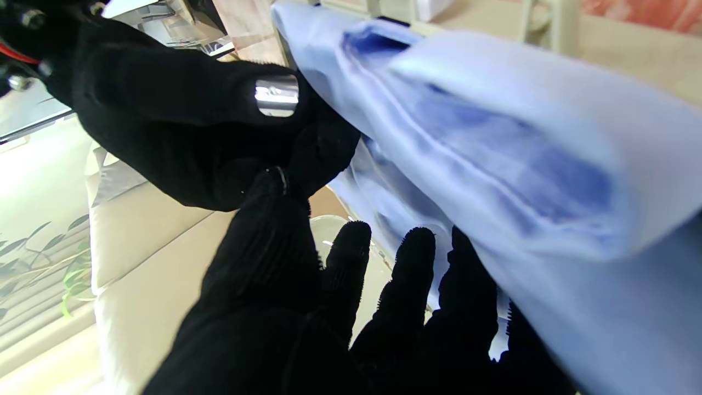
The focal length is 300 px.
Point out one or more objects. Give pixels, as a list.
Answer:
- shirt (493, 137)

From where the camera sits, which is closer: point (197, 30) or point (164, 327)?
point (164, 327)

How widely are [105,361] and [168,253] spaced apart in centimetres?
14.4

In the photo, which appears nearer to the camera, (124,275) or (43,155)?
(124,275)

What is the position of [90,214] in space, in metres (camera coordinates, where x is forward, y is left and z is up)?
(0.491, 0.439, -0.020)

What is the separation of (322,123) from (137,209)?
49.8cm

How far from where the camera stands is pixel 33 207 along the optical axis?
533 millimetres

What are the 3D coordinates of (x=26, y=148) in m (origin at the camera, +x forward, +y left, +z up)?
(0.692, 0.777, 0.126)

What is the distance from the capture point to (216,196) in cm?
14.8

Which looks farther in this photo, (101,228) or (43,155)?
(43,155)

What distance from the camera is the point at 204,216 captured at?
48.1 centimetres

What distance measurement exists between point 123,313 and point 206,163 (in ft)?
1.145

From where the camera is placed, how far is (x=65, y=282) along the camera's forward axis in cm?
40.1

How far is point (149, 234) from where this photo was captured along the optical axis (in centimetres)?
45.4

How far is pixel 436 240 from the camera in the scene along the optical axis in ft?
0.469

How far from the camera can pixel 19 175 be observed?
0.618 meters

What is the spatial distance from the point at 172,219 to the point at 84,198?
205 mm

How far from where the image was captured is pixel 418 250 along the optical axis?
0.133 metres
